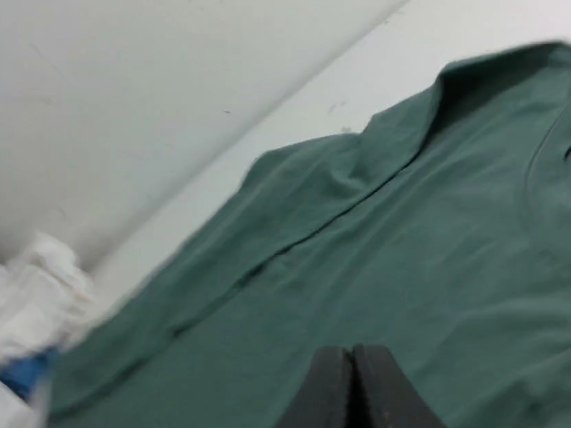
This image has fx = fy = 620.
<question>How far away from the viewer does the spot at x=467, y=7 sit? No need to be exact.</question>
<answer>59 centimeters</answer>
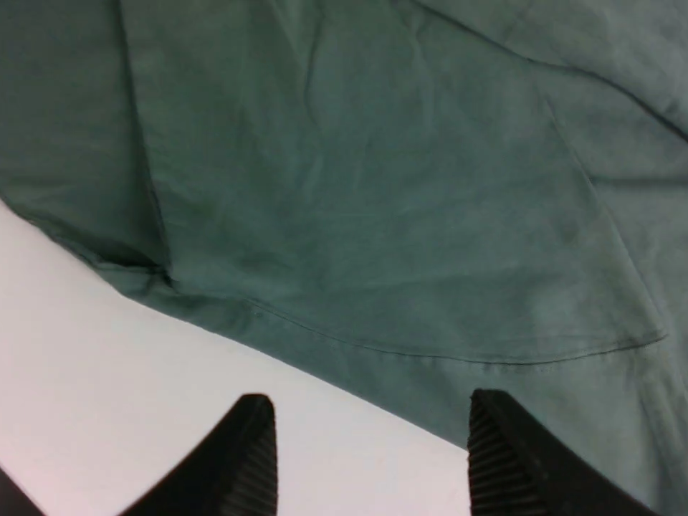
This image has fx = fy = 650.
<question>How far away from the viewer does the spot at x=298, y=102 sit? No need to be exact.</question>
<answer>33 centimeters</answer>
